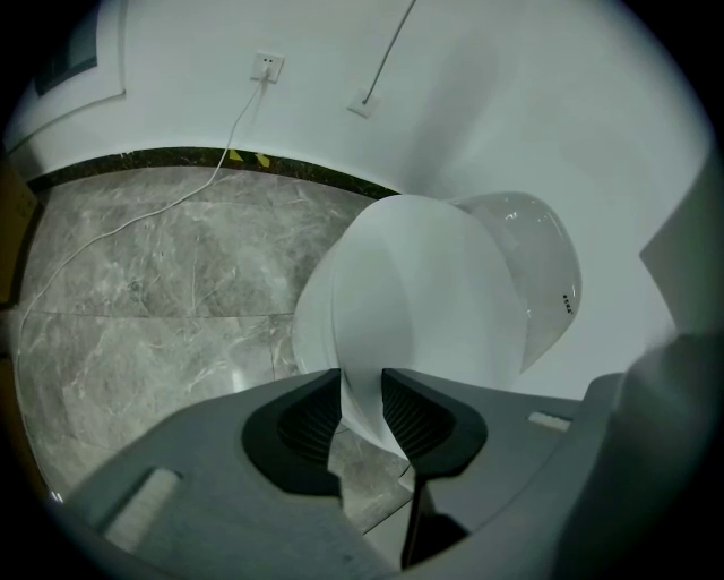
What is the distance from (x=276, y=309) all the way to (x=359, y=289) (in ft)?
1.522

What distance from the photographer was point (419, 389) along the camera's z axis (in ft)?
0.217

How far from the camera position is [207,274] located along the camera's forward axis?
1.366ft

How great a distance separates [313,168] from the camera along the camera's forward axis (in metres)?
0.666

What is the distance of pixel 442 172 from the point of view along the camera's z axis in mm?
798

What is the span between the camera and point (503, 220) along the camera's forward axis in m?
0.336

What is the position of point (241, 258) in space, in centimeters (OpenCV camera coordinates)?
(-39.7, -9.6, 48.7)

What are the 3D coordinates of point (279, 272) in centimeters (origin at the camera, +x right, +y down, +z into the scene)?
(-27.9, -5.3, 54.2)

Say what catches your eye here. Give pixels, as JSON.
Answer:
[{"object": "socket", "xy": [268, 61]}]

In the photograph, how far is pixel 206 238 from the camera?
44.0 cm

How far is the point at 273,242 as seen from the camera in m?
0.559

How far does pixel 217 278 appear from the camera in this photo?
431mm

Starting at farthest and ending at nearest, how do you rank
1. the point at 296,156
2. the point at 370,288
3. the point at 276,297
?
the point at 296,156
the point at 276,297
the point at 370,288

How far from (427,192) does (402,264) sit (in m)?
1.035

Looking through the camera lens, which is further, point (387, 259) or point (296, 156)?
point (296, 156)

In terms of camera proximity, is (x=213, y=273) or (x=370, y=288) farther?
(x=213, y=273)

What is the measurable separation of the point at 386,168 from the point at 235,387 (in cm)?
107.2

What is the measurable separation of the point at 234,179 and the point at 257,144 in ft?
0.560
